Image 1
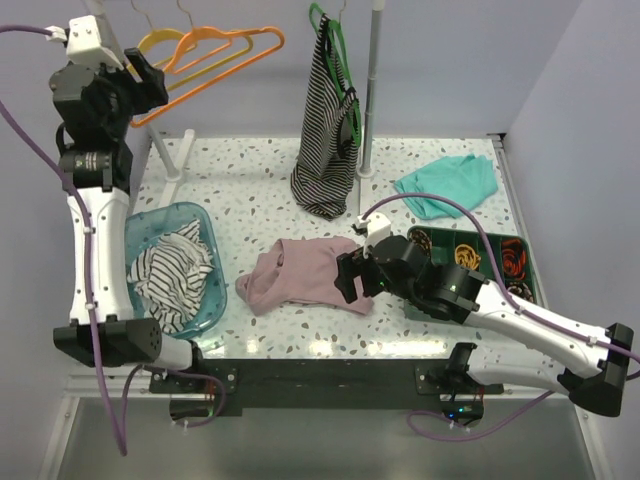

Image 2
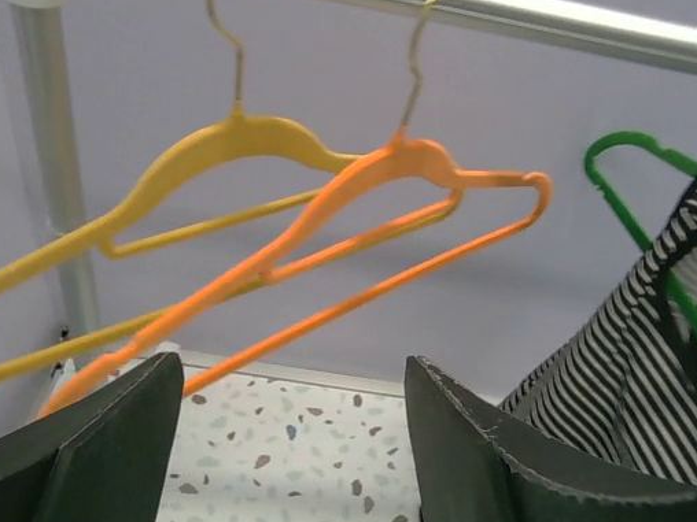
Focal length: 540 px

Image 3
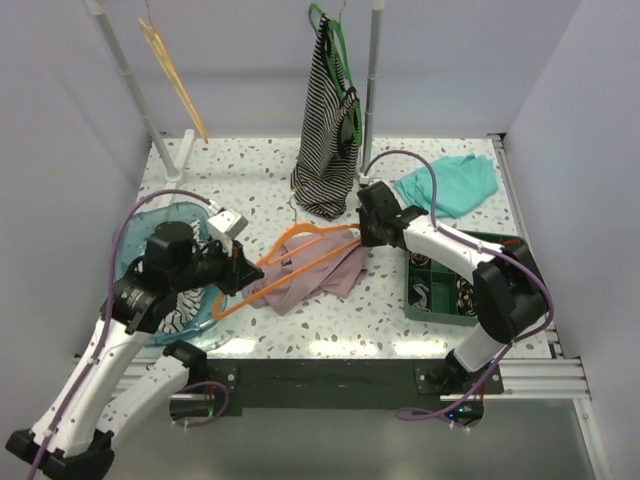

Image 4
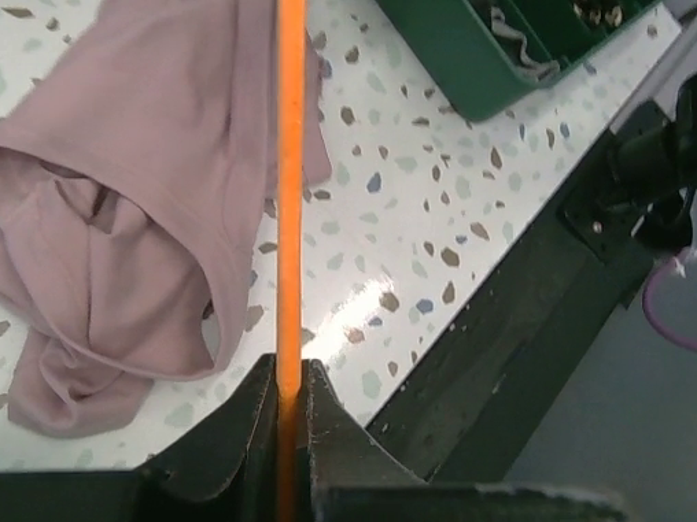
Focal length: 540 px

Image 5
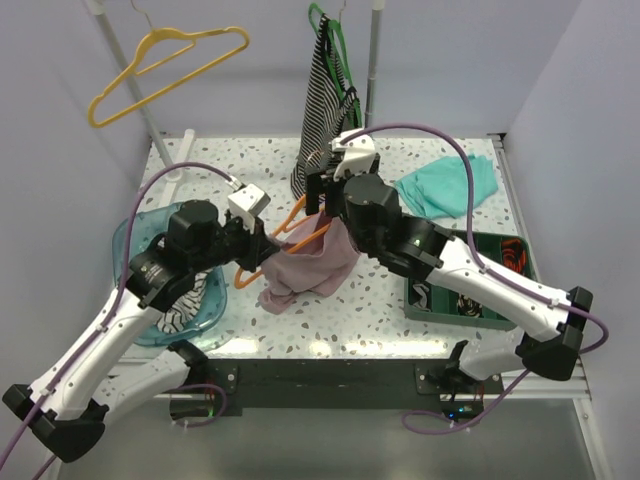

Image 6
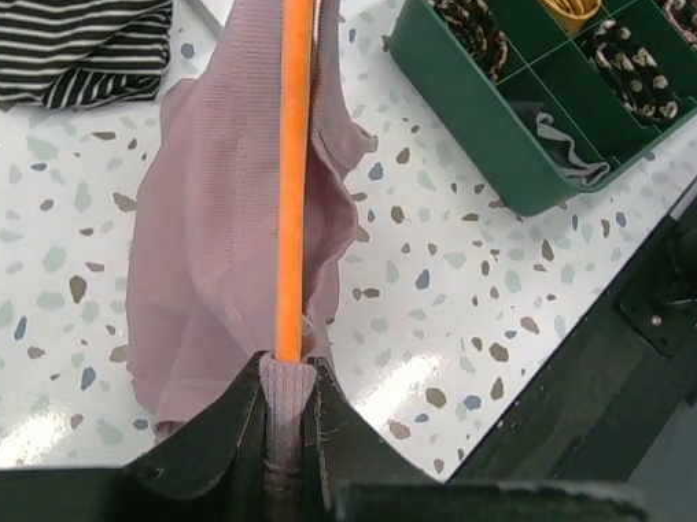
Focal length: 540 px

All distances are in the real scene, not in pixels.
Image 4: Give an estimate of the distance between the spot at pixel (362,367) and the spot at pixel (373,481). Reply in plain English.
Best guess: 33.0 cm.

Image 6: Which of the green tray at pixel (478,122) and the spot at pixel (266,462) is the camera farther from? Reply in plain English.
It would be the green tray at pixel (478,122).

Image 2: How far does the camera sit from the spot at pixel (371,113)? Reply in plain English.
The depth is 48.6 cm.

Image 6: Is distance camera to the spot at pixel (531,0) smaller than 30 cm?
Nope.

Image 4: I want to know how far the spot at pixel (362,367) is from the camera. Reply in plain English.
The spot at pixel (362,367) sits about 39.9 cm away.

